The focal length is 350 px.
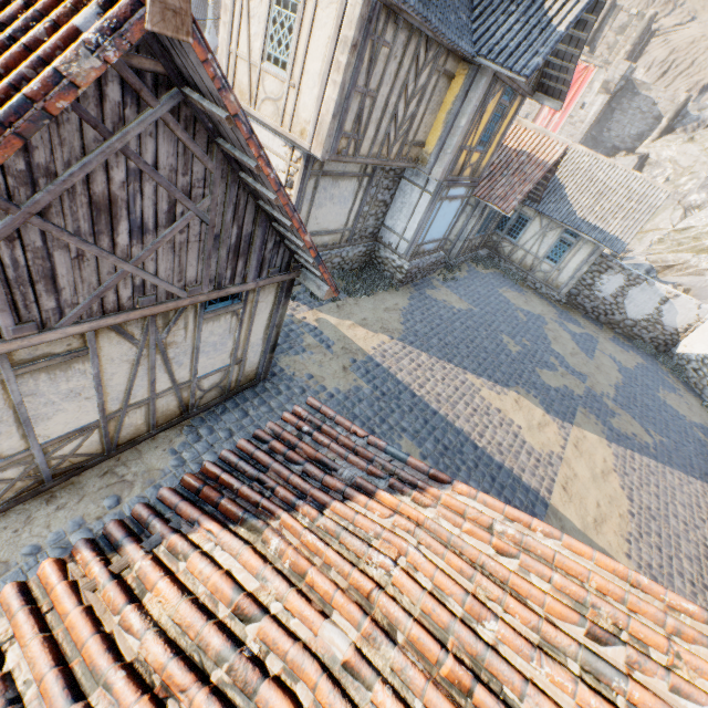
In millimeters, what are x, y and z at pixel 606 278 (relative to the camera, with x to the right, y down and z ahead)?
(12954, -3883, 18141)

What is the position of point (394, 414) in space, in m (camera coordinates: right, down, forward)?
(1.00, 1.49, 8.74)

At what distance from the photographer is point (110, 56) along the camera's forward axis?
204cm

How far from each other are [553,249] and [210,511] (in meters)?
20.8

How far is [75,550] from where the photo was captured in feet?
7.82

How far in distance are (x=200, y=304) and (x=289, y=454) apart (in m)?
2.95

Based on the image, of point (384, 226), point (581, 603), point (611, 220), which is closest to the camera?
point (581, 603)

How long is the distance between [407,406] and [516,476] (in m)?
3.09

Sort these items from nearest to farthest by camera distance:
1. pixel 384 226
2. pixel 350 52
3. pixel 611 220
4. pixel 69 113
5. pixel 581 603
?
pixel 581 603
pixel 69 113
pixel 350 52
pixel 384 226
pixel 611 220

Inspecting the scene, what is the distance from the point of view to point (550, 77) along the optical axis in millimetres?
11836

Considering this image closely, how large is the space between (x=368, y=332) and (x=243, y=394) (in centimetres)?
463

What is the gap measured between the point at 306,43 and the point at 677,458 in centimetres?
1612

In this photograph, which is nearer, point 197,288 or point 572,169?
point 197,288

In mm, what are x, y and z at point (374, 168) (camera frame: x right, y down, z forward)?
(627, -5680, 10852)

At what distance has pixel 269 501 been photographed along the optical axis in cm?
276

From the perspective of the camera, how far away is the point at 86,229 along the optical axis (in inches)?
124

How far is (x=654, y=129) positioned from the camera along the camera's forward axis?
130 ft

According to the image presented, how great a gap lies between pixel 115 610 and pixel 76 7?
3.58m

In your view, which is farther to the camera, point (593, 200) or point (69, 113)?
point (593, 200)

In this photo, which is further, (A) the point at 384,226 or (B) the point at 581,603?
(A) the point at 384,226

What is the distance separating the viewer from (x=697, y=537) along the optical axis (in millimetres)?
9352

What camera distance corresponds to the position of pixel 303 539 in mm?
2545

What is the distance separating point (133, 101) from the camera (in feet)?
9.25
